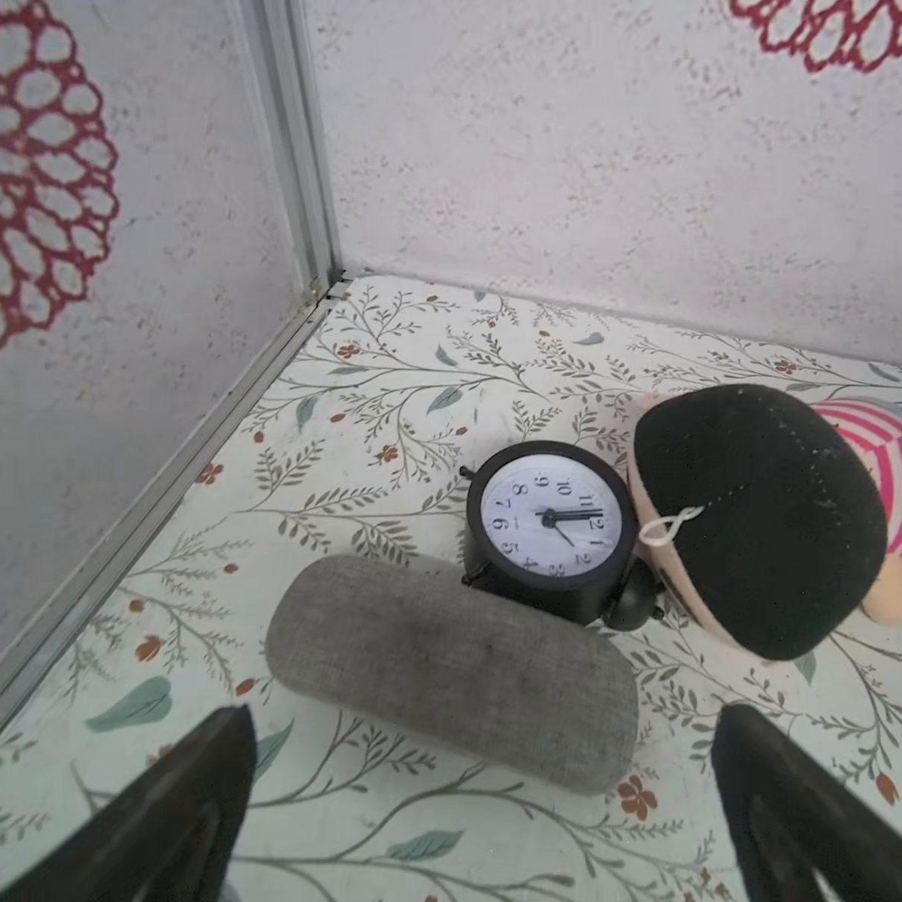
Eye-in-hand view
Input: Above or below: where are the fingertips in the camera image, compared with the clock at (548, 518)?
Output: below
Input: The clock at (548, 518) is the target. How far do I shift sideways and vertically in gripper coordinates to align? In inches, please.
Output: 1.0 right; 2.2 down
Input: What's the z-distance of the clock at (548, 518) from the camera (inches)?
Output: 9.9
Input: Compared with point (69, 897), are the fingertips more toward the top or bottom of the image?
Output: top
